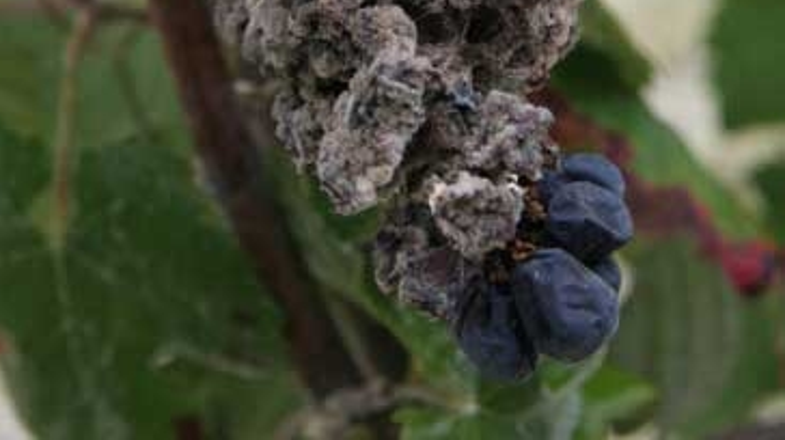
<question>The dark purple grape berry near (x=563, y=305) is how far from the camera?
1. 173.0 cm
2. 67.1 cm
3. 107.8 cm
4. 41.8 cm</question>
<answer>4</answer>
